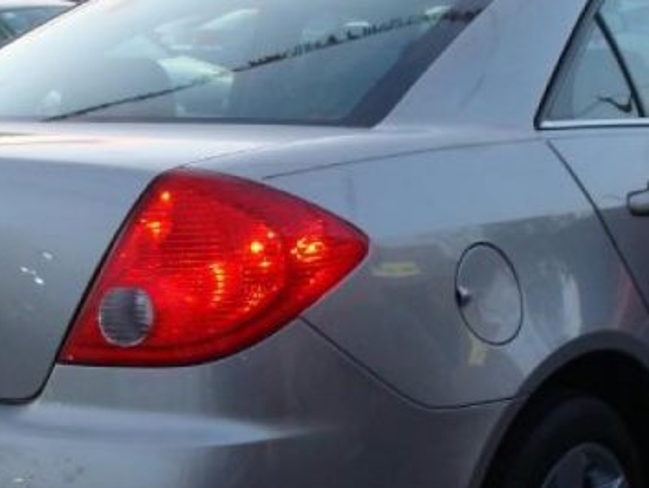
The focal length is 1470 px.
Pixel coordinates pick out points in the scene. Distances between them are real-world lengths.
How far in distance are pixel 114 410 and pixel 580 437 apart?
95cm

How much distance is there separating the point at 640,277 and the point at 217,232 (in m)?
1.04

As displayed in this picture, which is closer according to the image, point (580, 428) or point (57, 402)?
point (57, 402)

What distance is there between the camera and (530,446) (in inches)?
103

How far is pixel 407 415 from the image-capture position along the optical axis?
2.37m

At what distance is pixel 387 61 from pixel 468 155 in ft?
1.20

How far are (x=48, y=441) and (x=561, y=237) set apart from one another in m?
1.06

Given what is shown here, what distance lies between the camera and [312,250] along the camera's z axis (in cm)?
233

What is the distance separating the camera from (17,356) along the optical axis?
2.33 m

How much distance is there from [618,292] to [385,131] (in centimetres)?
58

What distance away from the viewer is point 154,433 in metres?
2.20

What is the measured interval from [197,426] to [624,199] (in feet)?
3.88

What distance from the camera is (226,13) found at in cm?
337

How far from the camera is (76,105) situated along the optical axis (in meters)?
3.15

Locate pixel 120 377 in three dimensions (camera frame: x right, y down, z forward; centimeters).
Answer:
(-32, 21, 226)

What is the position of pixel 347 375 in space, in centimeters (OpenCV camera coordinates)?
(4, 21, 231)

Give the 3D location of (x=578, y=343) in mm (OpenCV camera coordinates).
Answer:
(466, 184, 2721)

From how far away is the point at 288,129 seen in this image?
274 cm

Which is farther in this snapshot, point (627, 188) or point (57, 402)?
point (627, 188)

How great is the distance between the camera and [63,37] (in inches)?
143

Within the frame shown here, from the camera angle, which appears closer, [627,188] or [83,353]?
[83,353]
